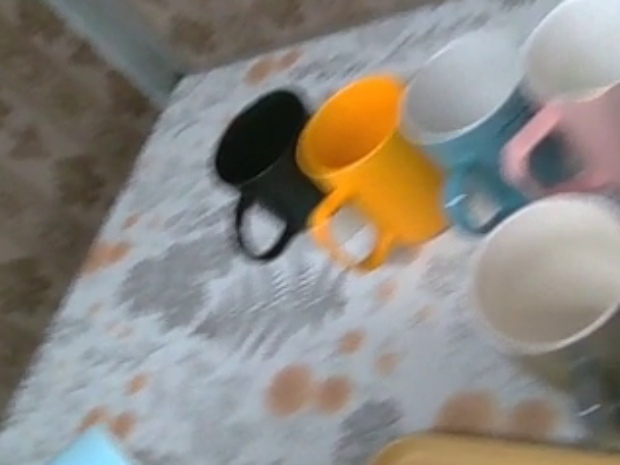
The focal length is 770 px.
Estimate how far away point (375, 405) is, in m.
0.49
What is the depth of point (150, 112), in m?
0.98
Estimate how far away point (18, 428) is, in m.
0.72
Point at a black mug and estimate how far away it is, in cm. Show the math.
Pixel: (246, 144)
Endpoints: (255, 102), (280, 253)
Size in pixels = sqrt((280 - 255)^2 + (253 - 102)^2) = 153 px
Real size ≈ 11.7 cm
Distance from the camera = focal length * real size / size in pixels = 770 * 11.7 / 153 = 58.9 cm
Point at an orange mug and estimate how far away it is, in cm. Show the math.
Pixel: (356, 124)
Endpoints: (332, 97), (394, 245)
Size in pixels = sqrt((394 - 332)^2 + (245 - 97)^2) = 160 px
Real size ≈ 11.0 cm
Distance from the camera = focal length * real size / size in pixels = 770 * 11.0 / 160 = 52.9 cm
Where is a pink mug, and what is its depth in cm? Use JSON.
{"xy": [591, 50], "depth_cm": 42.5}
